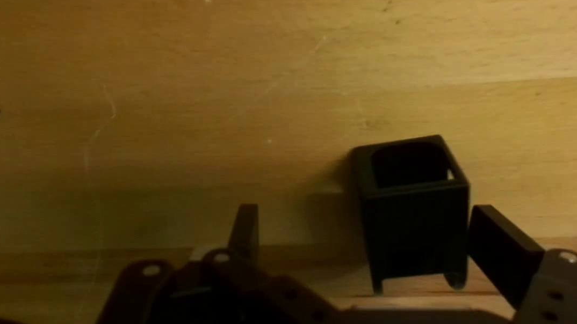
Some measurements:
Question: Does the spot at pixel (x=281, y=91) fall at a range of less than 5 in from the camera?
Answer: No.

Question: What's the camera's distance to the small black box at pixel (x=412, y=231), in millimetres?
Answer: 167 mm.

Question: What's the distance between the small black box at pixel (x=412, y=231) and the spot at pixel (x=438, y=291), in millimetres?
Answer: 97 mm.

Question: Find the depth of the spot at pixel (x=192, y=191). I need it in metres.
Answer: 0.217 m.

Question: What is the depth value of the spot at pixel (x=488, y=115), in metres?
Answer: 0.185 m.

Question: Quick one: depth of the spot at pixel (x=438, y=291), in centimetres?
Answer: 24.0 cm.

